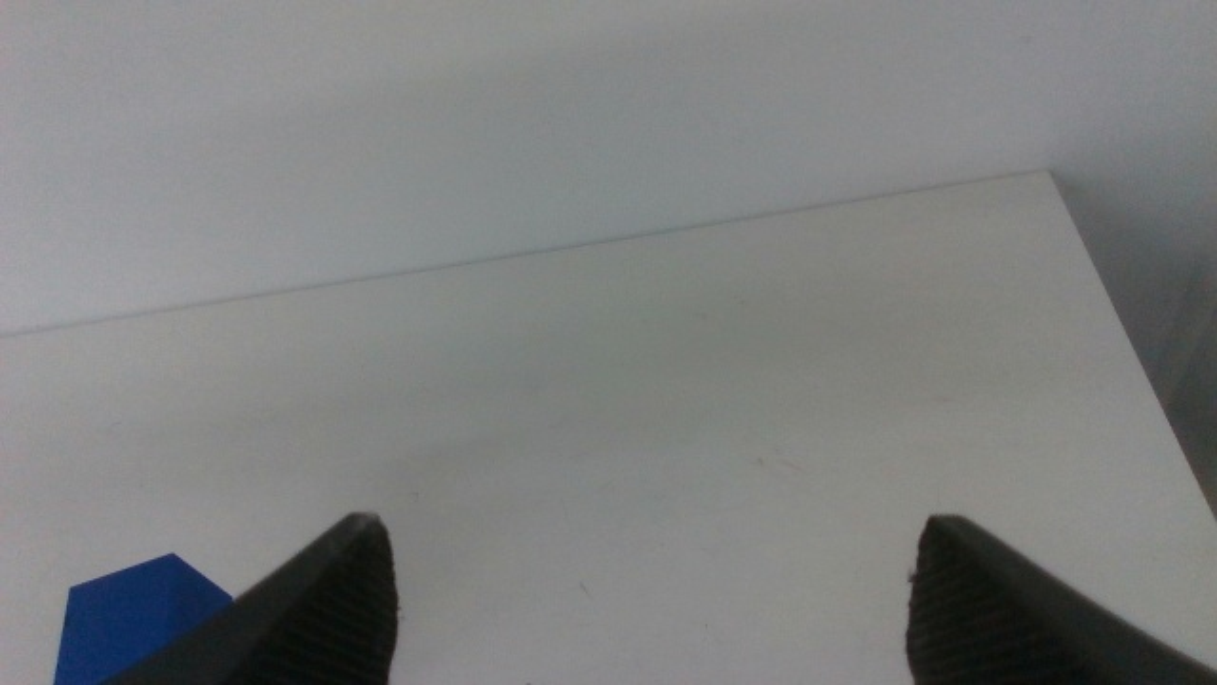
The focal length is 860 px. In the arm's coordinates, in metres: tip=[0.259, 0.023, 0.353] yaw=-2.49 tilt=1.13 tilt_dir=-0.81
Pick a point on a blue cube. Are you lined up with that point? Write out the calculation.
Blue cube: pixel (134, 619)
Going straight down, the gripper lands: below the picture
Offset right in the picture ≈ -0.268 m
Offset up in the picture ≈ 0.118 m
Picture right, in the arm's axes = (cos(yaw), sin(yaw)) = (cos(-2.49), sin(-2.49)) = (-0.795, -0.606)
Picture up, in the arm's axes = (-sin(yaw), cos(yaw)) = (0.606, -0.795)
Move = offset right · picture right + offset up · picture up = -0.268 · (-0.795, -0.606) + 0.118 · (0.606, -0.795) = (0.285, 0.069) m
New position = tip + move = (0.259, 0.023) + (0.285, 0.069) = (0.544, 0.092) m
Distance to move = √(0.285² + 0.069²) = 0.293 m
Lined up (within 0.02 m)? 0.293 ≥ 0.02, so no
